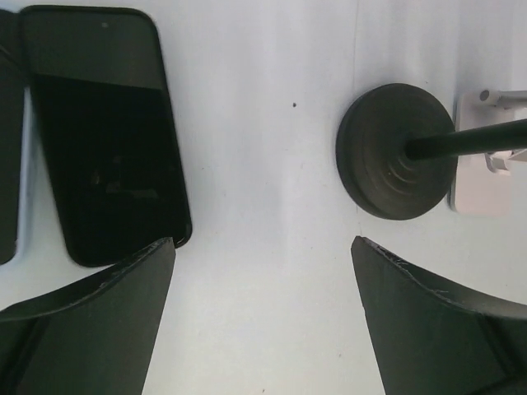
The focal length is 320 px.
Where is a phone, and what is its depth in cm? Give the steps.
Location: (103, 132)
Edges: (41, 141), (172, 114)
Apparent size = √((172 − 41)² + (141 − 114)²) = 134 px
Physical size ≈ 7.8 cm
Depth = focal length × physical size / apparent size = 320 × 7.8 / 134 = 18.6 cm
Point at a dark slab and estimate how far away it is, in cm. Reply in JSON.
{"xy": [6, 140], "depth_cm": 17.8}
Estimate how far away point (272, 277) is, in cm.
24.1
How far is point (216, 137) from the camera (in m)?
0.225
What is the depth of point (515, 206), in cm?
31.7
